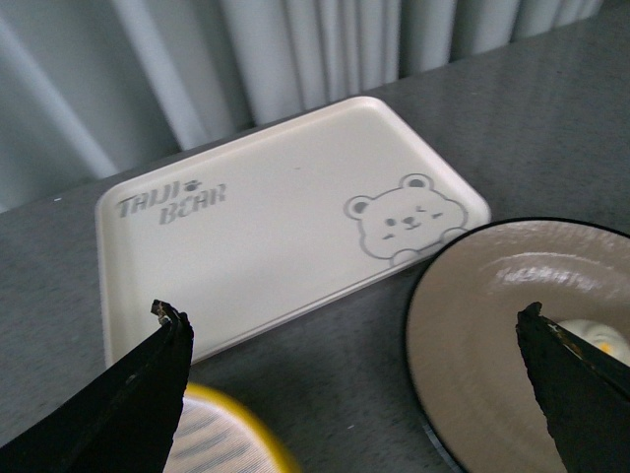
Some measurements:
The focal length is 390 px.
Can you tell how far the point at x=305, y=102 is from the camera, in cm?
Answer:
55.7 cm
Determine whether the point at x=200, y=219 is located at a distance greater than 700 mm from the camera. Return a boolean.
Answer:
False
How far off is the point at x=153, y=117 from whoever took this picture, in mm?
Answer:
518 mm
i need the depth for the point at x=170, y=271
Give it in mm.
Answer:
408 mm
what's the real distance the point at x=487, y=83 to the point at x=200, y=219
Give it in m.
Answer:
0.444 m
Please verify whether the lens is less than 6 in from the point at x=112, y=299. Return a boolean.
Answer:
False
